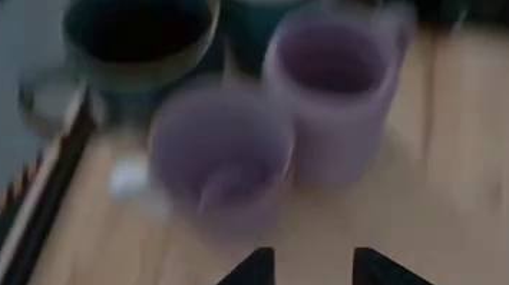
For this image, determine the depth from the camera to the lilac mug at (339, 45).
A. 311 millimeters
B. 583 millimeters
A. 311 millimeters
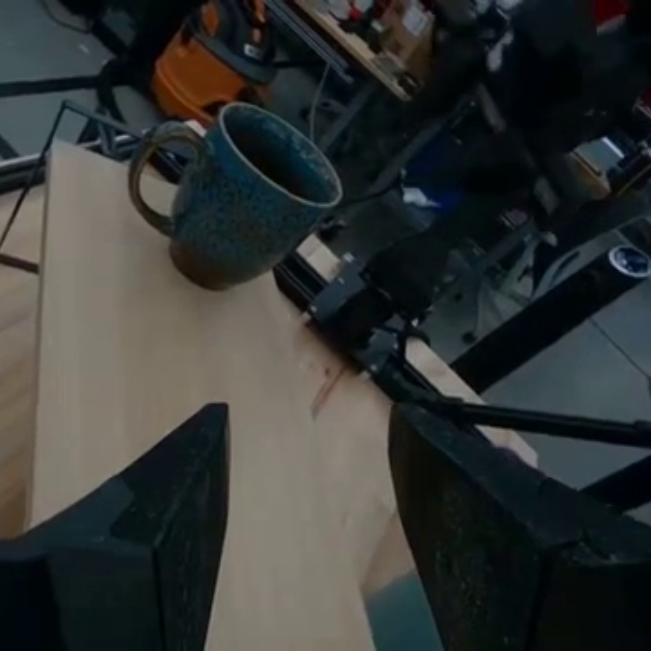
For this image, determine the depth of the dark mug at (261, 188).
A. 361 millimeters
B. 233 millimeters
A. 361 millimeters
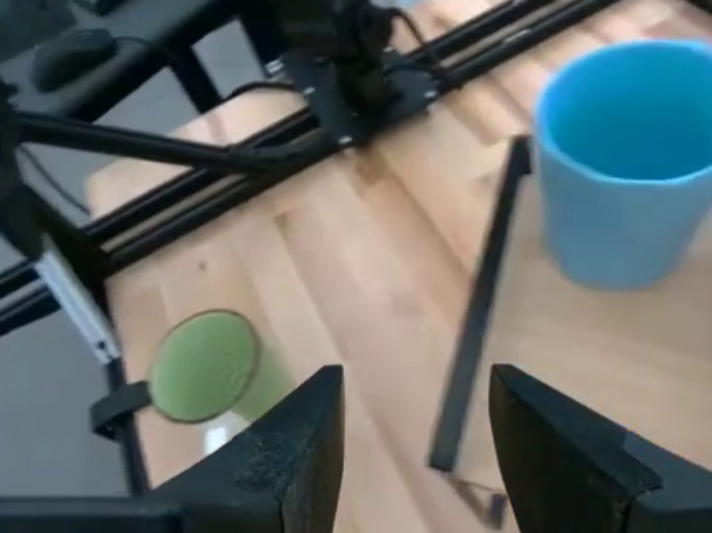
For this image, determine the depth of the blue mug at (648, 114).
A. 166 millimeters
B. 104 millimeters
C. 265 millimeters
C. 265 millimeters
